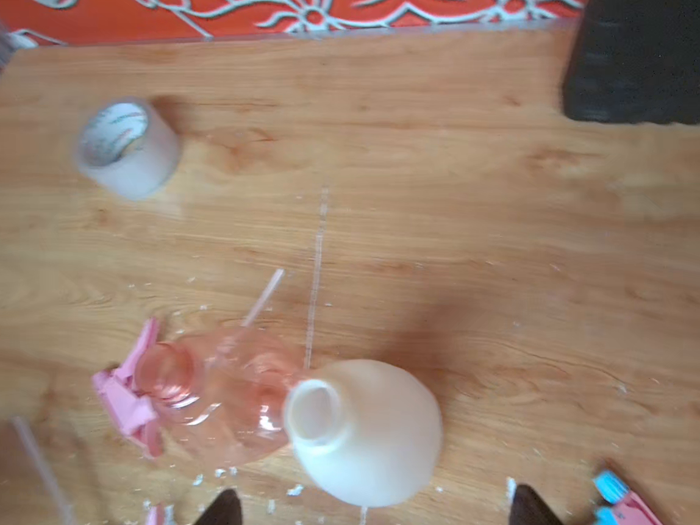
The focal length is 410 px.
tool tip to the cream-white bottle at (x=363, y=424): 88 millimeters.
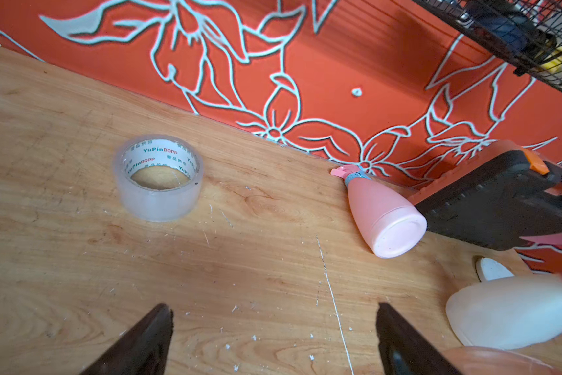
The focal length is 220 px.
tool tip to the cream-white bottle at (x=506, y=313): 345 millimeters.
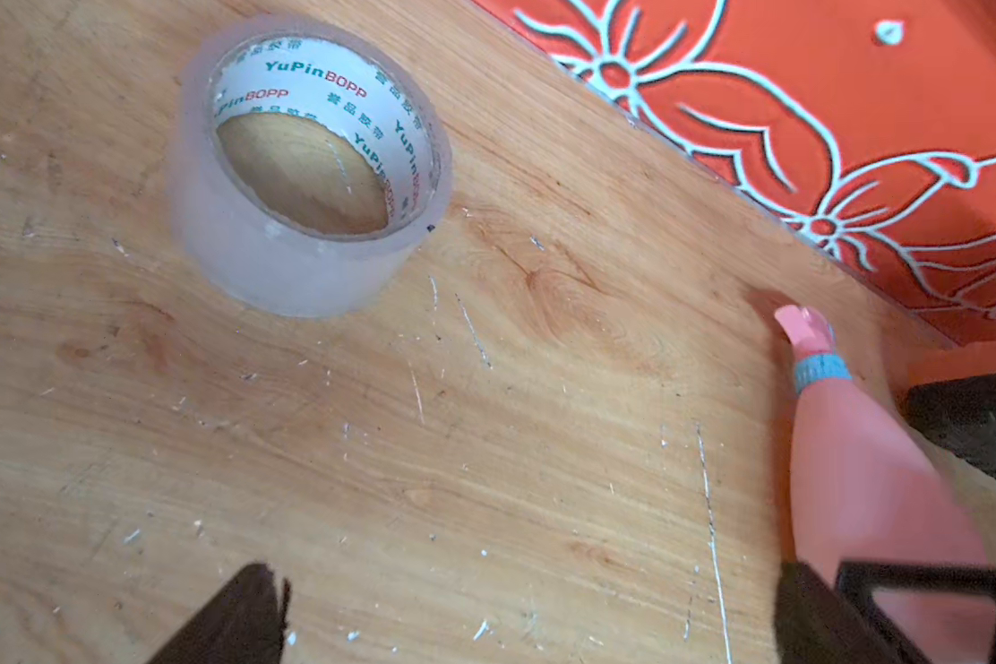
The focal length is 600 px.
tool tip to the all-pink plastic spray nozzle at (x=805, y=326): 335 millimeters.
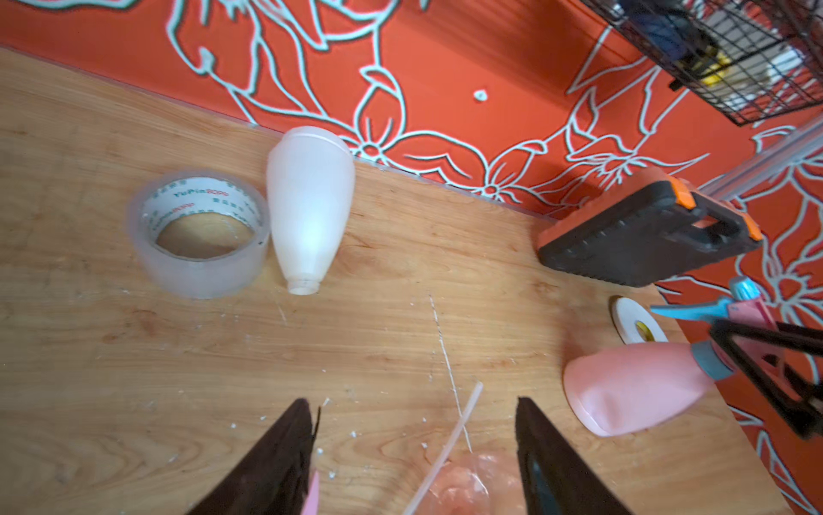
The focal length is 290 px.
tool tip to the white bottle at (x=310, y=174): 222 millimeters.
